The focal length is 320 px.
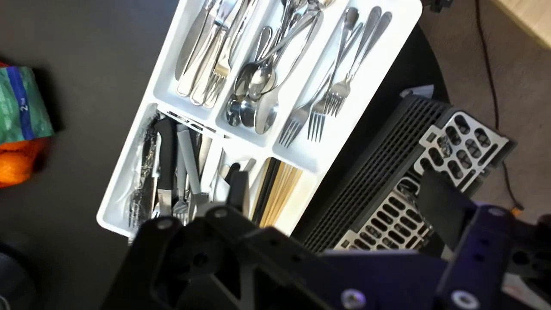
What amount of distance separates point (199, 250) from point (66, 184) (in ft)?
1.684

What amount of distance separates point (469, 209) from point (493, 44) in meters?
1.400

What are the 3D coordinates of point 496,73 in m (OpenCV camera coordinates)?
(0.871, -0.327, 1.254)

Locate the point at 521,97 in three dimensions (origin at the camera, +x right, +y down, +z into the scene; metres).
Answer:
(1.000, -0.239, 1.295)

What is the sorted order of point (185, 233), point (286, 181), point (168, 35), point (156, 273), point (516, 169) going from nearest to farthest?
point (156, 273) < point (185, 233) < point (168, 35) < point (286, 181) < point (516, 169)

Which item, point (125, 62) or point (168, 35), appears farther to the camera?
point (125, 62)

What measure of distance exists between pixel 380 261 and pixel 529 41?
1541mm

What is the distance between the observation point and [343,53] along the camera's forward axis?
470mm

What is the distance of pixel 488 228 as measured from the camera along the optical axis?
0.330ft

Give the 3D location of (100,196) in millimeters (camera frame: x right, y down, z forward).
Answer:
(-295, 67, 525)

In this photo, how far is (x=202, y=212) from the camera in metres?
0.508

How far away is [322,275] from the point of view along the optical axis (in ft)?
0.249

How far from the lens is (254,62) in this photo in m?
0.451

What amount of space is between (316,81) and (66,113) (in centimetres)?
38.2

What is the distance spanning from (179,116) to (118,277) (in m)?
0.401

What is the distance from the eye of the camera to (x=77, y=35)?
1.459 ft

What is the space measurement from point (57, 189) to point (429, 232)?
22.37 inches

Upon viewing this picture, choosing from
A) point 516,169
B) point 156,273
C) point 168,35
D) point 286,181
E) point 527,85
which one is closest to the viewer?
point 156,273

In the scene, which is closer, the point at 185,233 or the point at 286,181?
the point at 185,233

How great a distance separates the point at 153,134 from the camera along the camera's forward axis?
0.462 meters

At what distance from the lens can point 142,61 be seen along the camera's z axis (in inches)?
18.20

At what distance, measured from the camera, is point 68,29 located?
442mm

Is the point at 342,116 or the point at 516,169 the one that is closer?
the point at 342,116
